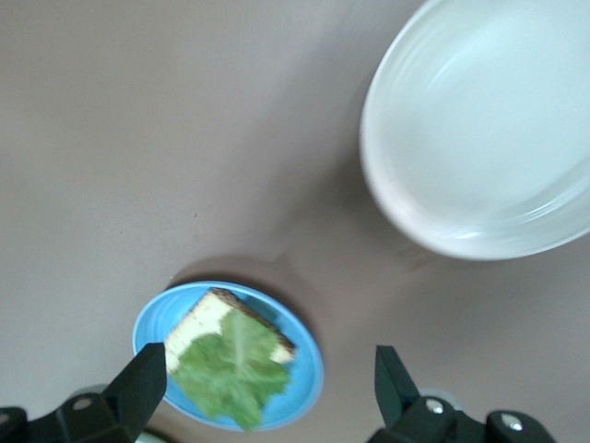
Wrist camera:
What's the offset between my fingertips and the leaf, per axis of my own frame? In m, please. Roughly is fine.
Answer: 0.06 to the left; 0.11 down; 0.18 forward
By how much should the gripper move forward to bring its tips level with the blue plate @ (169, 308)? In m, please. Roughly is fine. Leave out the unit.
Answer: 0.19
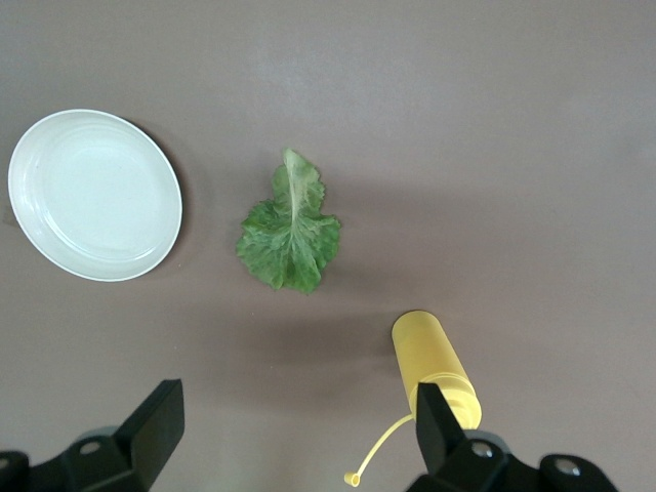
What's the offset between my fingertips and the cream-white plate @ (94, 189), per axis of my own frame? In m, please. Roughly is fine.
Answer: 0.27 to the left; 0.09 up; 0.32 forward
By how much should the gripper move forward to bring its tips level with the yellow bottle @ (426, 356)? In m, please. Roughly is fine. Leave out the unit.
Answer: 0.23
